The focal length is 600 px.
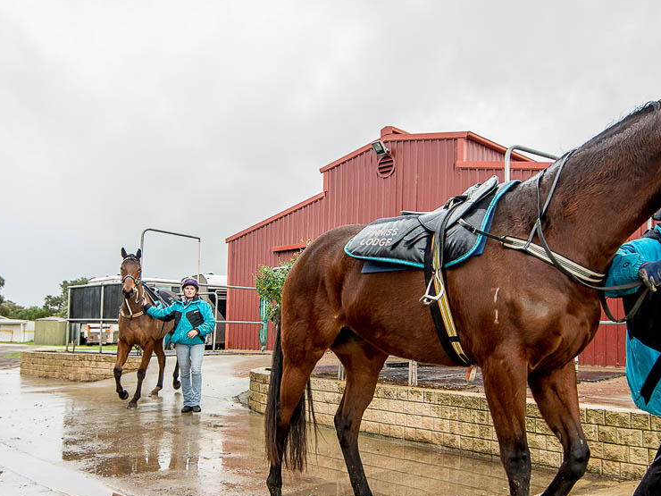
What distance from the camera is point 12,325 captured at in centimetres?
6779

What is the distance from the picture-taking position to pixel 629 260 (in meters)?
2.51

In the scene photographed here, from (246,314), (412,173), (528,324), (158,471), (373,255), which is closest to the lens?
(528,324)

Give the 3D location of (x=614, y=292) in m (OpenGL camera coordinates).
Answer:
(1.24, -0.19, -2.44)

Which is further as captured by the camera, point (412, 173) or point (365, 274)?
point (412, 173)

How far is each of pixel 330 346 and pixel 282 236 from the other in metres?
16.8

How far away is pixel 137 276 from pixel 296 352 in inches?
287

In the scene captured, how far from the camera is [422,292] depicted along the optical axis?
3.01m

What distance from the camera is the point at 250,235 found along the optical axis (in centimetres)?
2196

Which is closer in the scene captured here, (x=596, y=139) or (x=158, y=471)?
(x=596, y=139)

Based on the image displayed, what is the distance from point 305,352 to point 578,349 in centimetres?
182

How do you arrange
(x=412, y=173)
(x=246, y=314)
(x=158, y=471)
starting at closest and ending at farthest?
1. (x=158, y=471)
2. (x=412, y=173)
3. (x=246, y=314)

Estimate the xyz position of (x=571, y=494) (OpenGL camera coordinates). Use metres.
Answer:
(1.73, -1.78, -3.99)

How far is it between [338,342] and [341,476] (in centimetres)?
151

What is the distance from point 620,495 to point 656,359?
6.10ft

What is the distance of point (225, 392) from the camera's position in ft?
33.7

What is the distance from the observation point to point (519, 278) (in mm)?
2514

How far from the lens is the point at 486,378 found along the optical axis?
2.55m

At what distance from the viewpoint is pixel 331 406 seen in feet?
23.2

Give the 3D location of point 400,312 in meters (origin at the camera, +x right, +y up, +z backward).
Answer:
(0.38, -0.34, -3.14)

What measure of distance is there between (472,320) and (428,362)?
64cm

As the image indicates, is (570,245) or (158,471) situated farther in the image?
(158,471)

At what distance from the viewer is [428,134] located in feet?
50.6
